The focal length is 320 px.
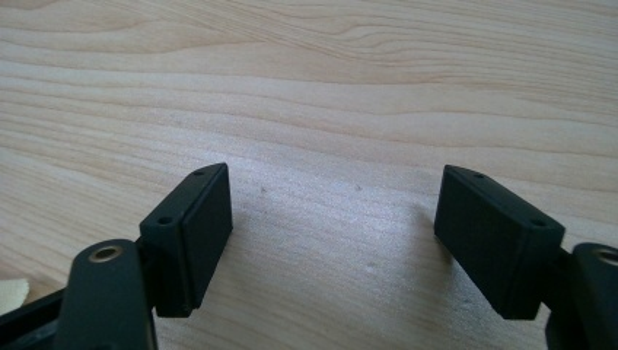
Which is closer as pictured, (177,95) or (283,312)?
(283,312)

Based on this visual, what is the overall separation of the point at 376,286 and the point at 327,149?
51 millimetres

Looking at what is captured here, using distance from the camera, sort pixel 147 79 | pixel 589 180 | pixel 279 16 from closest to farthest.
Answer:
1. pixel 589 180
2. pixel 147 79
3. pixel 279 16

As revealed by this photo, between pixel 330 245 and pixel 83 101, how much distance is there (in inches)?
4.58

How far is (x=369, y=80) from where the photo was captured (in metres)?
0.136

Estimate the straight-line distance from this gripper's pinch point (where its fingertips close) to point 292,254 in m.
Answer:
0.026

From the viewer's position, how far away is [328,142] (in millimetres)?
121

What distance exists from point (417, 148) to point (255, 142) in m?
0.061

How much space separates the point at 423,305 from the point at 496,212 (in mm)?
39

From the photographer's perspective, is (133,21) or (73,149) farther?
(133,21)

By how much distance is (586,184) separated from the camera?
0.113 m

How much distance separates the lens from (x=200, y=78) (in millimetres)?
136

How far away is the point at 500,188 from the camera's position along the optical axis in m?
0.077

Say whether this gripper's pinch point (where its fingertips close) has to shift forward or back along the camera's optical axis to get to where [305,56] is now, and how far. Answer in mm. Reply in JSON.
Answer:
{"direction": "forward", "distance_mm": 31}

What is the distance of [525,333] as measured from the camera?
0.287 feet

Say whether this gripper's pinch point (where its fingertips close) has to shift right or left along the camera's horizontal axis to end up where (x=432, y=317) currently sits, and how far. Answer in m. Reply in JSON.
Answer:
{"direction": "right", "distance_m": 0.027}

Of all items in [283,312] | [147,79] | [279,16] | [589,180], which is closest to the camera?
[283,312]

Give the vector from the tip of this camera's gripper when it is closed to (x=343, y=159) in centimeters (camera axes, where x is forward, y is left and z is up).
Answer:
(0.5, -0.4, 1.2)

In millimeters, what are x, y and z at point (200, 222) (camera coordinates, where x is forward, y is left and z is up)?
(70, 24, -11)

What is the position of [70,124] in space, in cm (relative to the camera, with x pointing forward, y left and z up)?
(12.4, 9.4, 2.0)

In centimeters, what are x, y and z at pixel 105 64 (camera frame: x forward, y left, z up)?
(14.0, 9.0, 4.9)

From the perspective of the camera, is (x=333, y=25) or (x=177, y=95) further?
(x=333, y=25)

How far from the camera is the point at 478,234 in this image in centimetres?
7.4

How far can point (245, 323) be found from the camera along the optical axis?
3.56 inches

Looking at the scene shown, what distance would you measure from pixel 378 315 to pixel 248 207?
53mm

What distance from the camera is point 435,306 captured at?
0.093m

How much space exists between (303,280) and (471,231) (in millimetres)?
49
